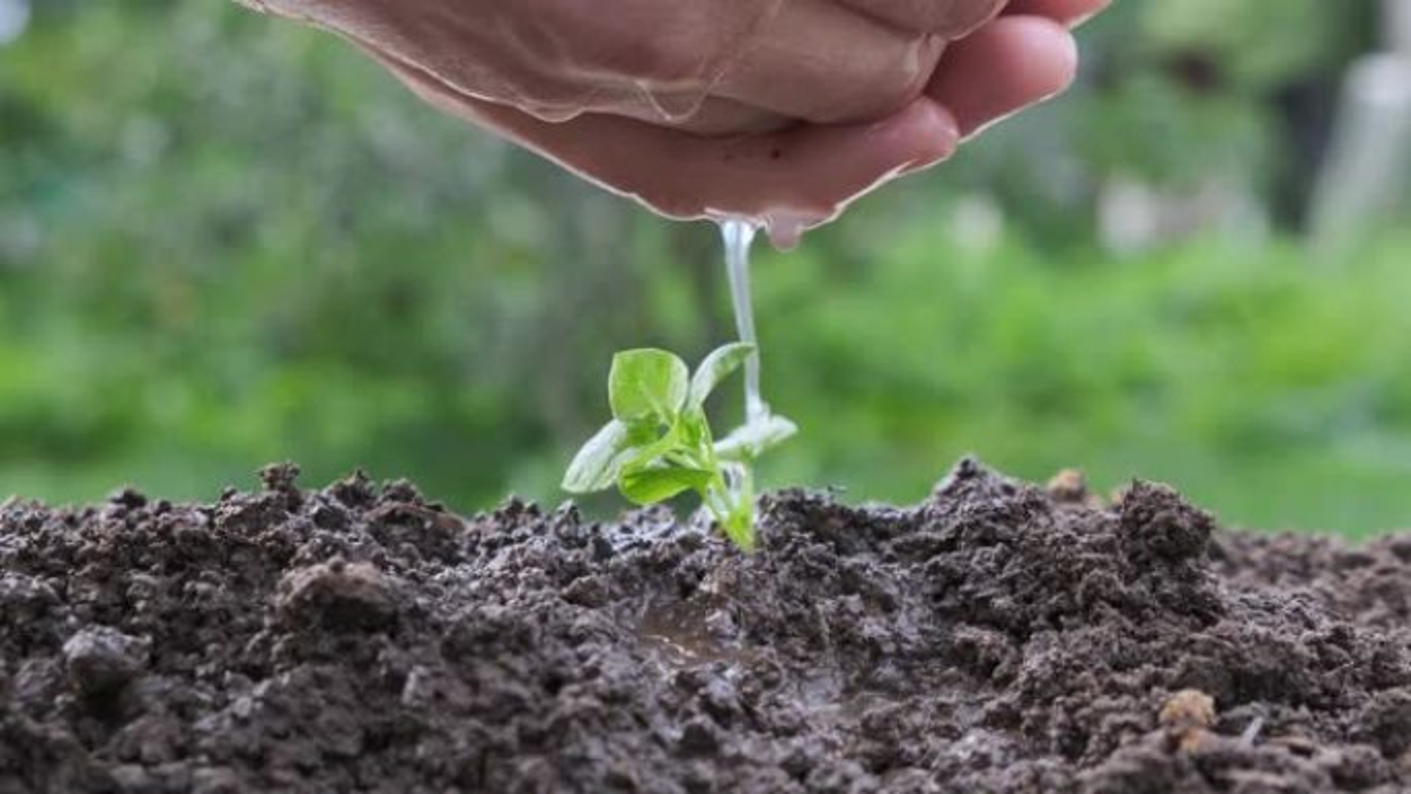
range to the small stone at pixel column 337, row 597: 40.3 centimeters
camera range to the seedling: 45.2 centimeters
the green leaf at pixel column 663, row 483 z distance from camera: 45.5 centimeters
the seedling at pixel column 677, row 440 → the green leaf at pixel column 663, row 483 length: 0.8 centimeters
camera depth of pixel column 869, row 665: 43.8 centimeters
